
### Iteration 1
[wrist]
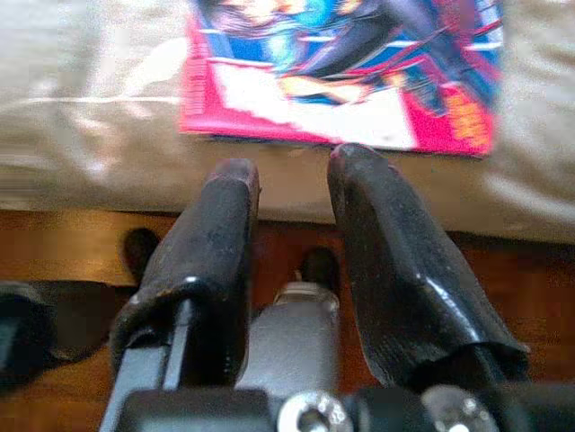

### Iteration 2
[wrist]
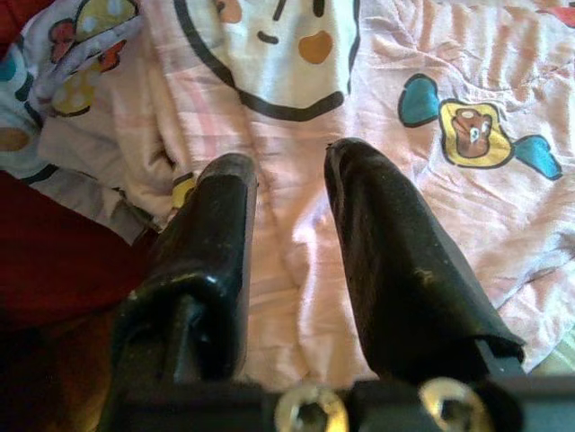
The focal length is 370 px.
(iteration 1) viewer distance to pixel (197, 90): 10.0 in.
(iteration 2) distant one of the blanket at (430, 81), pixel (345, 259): The blanket at (430, 81).
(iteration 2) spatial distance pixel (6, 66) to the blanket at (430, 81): 15.0 in.
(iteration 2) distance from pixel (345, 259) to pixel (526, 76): 13.4 in.
